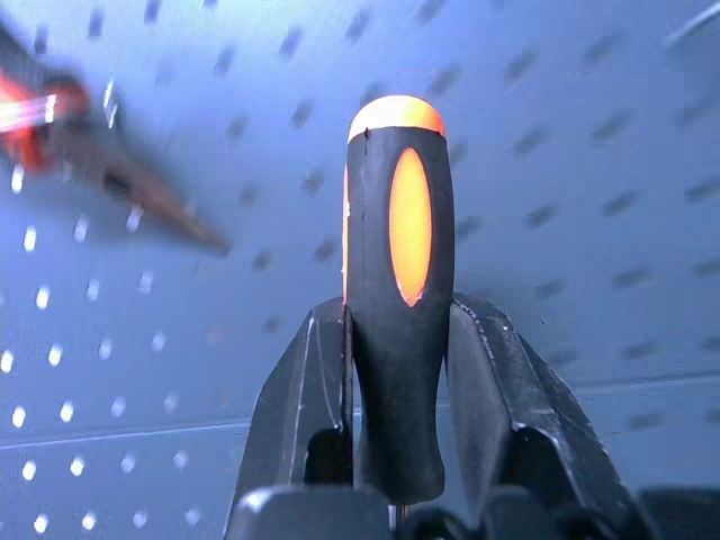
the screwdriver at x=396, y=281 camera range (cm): 8.5
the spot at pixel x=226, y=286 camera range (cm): 15.5
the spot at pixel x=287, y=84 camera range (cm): 15.0
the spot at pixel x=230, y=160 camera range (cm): 15.3
